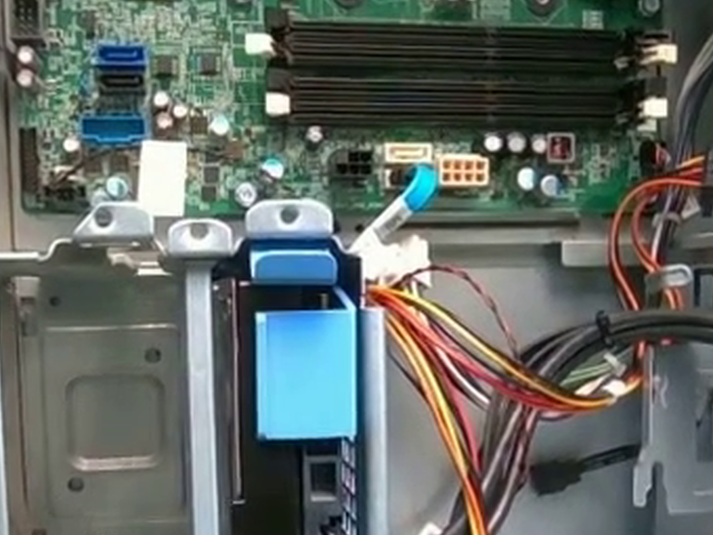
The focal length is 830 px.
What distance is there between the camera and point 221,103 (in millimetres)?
305

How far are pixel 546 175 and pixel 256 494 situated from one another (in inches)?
7.93

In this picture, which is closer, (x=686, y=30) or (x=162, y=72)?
(x=162, y=72)

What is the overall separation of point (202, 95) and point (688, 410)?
0.21 m

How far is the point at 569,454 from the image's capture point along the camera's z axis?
345mm

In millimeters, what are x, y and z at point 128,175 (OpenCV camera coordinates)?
(-81, -33, 296)

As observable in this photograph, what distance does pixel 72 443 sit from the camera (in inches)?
11.97

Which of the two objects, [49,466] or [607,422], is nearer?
[49,466]

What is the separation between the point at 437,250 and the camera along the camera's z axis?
0.33 meters

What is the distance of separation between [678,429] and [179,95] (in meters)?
0.21

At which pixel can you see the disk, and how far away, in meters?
(303,471), 0.171 meters

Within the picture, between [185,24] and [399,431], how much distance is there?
0.17 metres

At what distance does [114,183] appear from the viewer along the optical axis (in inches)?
11.56

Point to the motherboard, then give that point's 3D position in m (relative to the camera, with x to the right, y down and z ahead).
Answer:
(340, 30), at (-0.006, -0.085, 0.310)

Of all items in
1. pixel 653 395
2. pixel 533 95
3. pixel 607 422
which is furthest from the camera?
pixel 607 422

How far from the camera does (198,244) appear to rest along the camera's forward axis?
16.2cm

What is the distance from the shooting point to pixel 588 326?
0.967 ft

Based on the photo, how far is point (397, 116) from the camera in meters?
0.31

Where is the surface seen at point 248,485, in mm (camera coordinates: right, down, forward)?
(-23, 45, 169)
